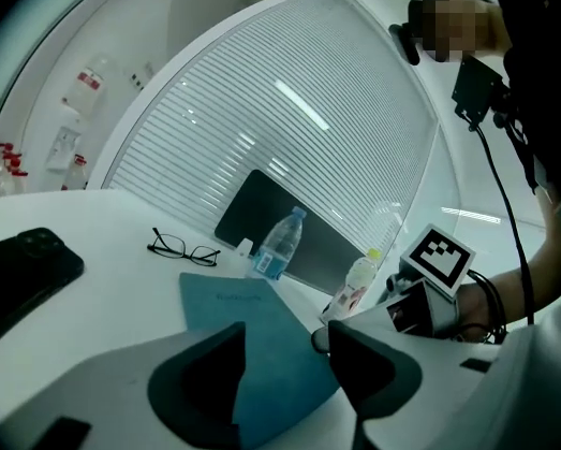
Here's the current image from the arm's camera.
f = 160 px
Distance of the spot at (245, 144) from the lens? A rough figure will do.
487 millimeters

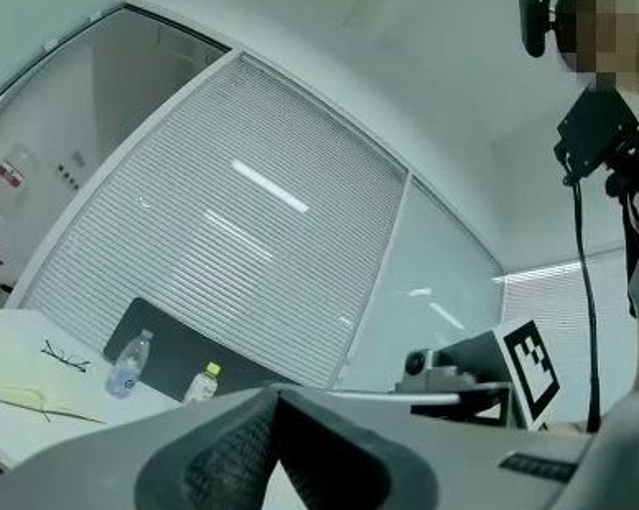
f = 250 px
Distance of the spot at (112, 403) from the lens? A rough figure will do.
408 millimeters

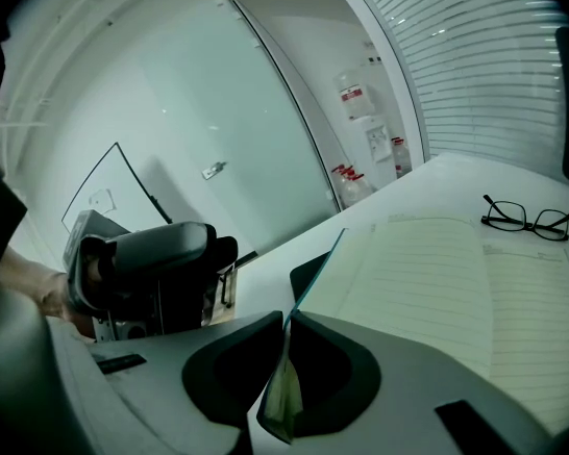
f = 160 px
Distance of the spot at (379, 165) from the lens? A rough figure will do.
1335 millimeters

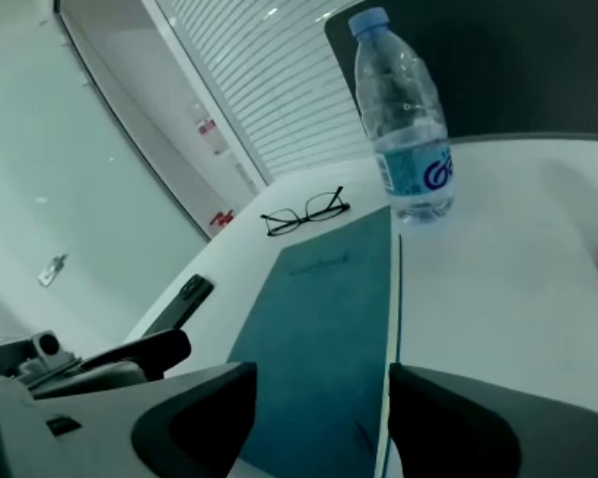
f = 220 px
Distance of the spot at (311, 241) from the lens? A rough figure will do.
260 millimeters

